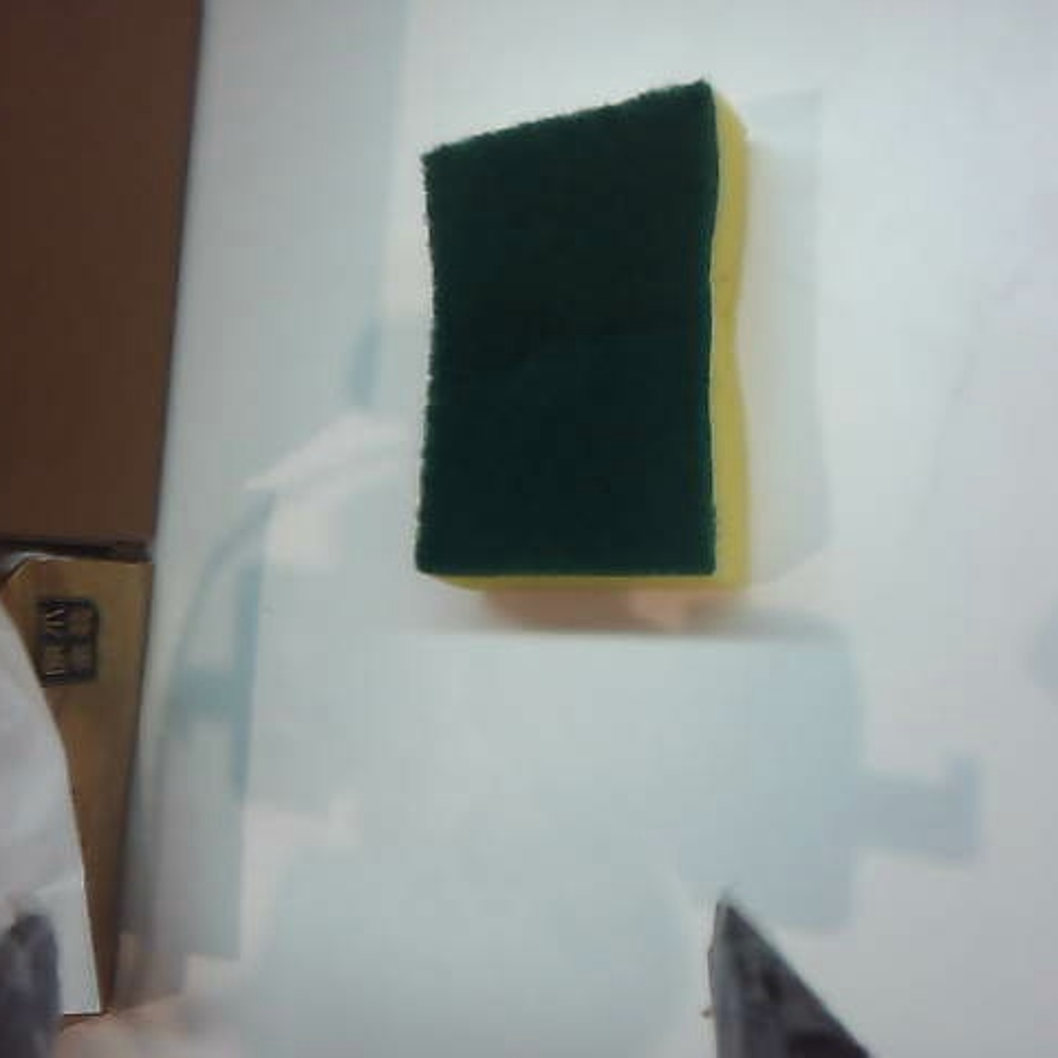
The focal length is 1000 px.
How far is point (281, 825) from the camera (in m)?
0.28
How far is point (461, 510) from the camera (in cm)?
22.5
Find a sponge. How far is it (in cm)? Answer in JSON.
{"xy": [583, 329], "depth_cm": 21.6}
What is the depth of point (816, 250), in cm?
22.1
